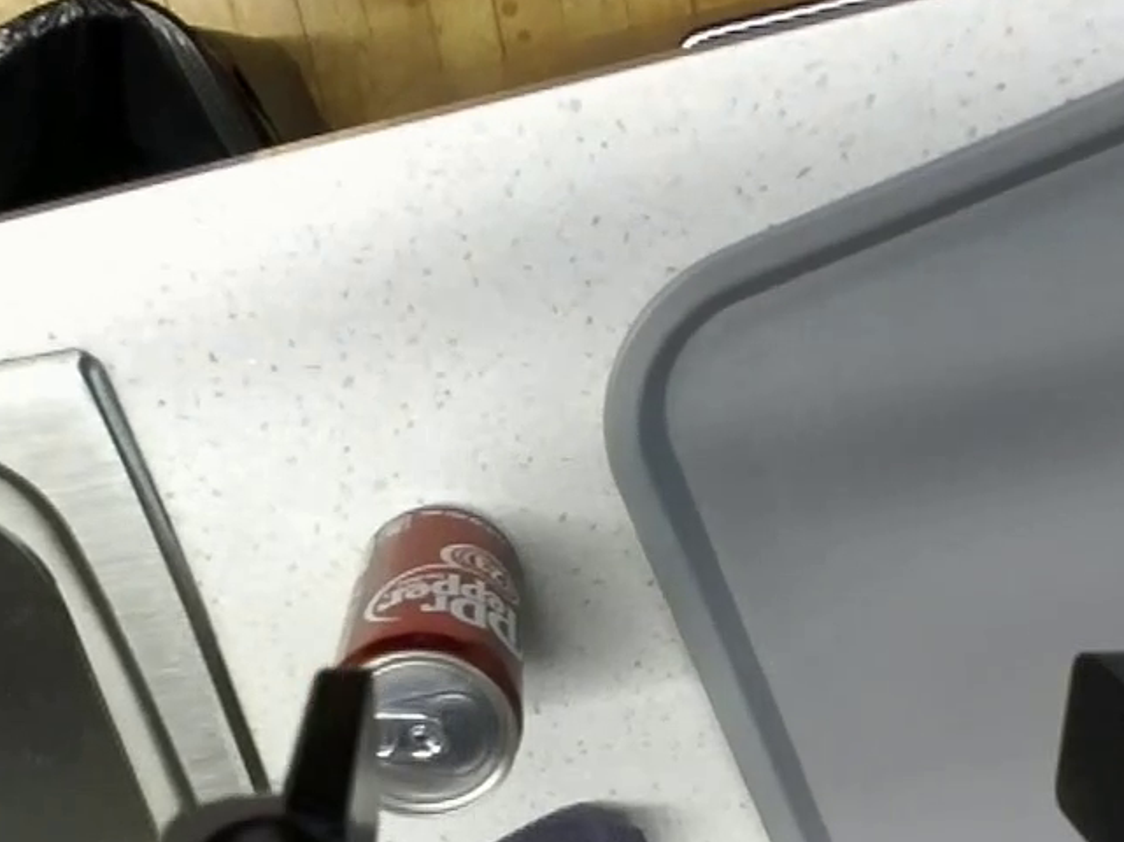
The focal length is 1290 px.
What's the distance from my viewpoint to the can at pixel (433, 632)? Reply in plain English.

From where the picture was taken, the can at pixel (433, 632) is about 352 millimetres away.

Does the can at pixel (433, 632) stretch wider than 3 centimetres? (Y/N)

Y

